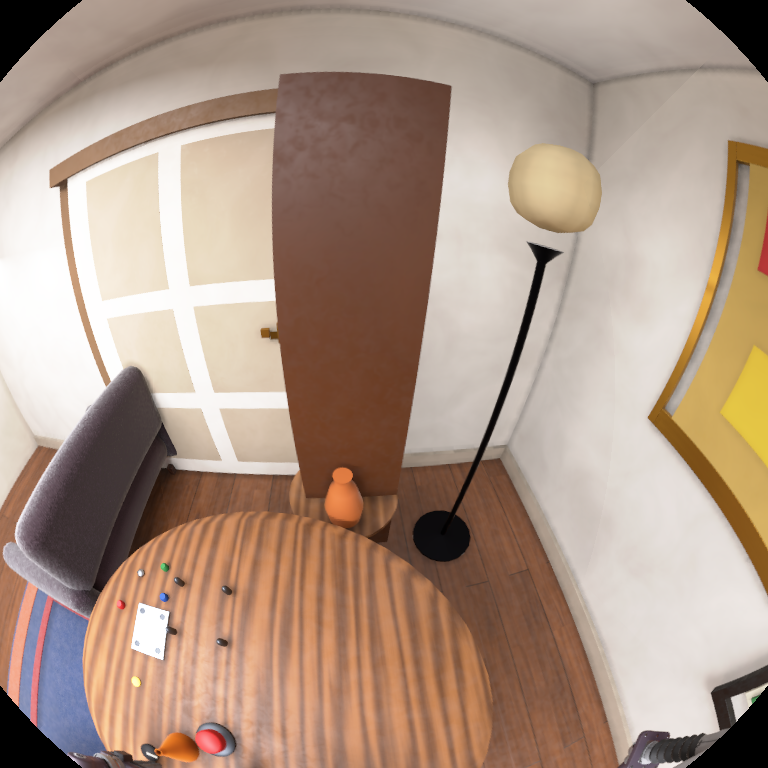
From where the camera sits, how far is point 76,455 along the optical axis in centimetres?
71.7

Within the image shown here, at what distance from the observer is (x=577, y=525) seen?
4.159ft

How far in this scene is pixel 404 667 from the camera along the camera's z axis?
490mm

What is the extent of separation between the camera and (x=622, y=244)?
94.4 centimetres

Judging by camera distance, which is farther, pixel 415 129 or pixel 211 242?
pixel 211 242

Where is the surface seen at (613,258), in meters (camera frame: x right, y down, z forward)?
(1.102, -0.603, 1.020)

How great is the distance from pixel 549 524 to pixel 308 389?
66.78 inches

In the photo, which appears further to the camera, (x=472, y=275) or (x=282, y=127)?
(x=472, y=275)

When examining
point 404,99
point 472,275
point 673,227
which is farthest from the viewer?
point 472,275

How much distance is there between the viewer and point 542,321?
1531mm

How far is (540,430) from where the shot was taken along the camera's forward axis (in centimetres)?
170.5

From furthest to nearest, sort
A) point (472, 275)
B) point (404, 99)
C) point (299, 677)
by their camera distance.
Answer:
point (472, 275)
point (299, 677)
point (404, 99)

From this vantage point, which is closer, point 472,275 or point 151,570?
point 151,570

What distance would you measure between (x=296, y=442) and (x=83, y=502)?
1052 mm

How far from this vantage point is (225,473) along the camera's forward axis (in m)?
1.822

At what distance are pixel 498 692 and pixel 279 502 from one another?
1705 mm

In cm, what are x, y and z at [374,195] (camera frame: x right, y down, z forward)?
(-2.0, -39.2, 52.6)

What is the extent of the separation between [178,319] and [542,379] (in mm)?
2097

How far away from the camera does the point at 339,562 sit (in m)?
0.740

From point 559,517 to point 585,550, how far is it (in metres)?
0.292

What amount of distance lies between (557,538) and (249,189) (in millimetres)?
2409

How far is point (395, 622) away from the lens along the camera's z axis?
599 millimetres

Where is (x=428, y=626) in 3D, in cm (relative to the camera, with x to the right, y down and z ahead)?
(11.8, 64.4, 58.9)
